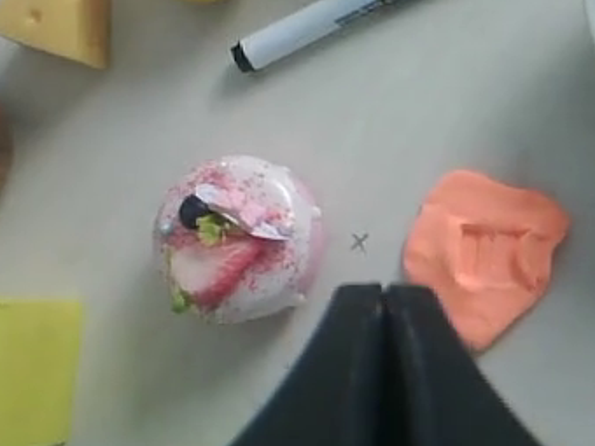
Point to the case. I don't see the case anywhere in the frame.
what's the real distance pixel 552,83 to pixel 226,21 15.6 centimetres
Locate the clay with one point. 485,254
